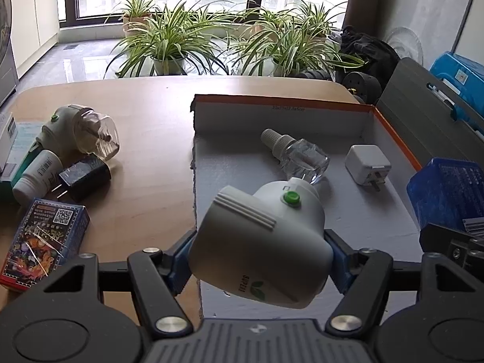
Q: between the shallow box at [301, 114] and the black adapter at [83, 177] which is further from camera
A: shallow box
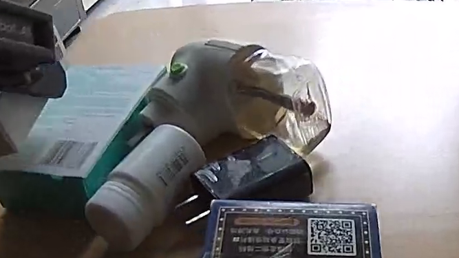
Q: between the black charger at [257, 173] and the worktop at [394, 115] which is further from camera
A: worktop
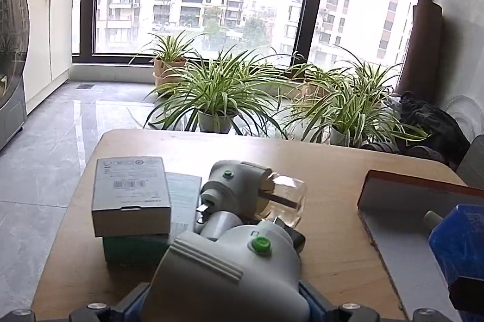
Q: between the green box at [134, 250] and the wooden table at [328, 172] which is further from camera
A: wooden table
